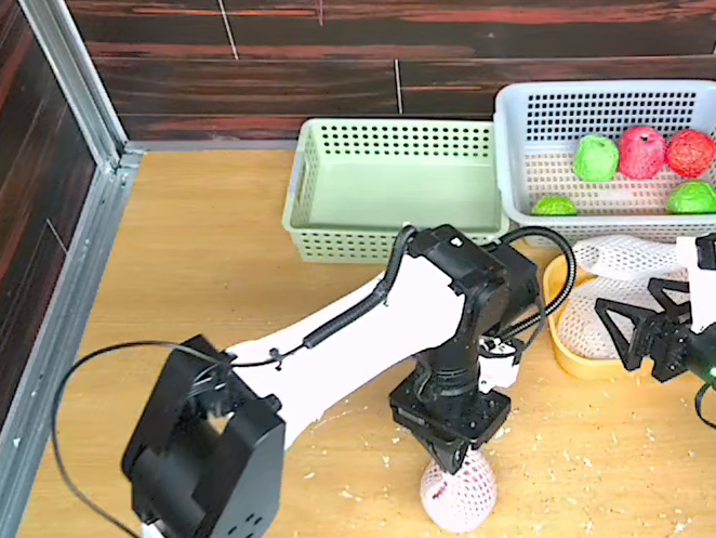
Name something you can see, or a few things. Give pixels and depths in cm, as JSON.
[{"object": "pink apple in net front", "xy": [642, 152], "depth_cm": 112.1}, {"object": "green apple in net", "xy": [597, 159], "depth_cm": 112.9}, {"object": "red apple", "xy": [689, 155], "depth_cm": 112.4}]
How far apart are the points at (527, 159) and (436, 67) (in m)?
0.196
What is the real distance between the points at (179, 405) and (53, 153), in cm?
74.4
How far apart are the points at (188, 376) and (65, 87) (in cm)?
80.3
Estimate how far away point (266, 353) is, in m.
0.512
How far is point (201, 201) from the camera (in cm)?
116.8
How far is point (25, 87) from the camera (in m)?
1.029
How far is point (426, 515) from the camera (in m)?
0.800
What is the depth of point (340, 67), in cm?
113.1
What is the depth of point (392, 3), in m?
1.047
